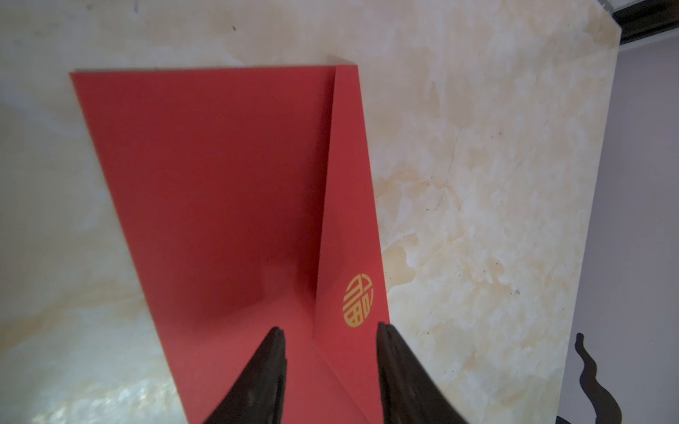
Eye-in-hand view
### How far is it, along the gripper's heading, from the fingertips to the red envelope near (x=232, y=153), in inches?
1.5 in

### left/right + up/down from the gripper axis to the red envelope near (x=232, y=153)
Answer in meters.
0.044 m left, 0.060 m up

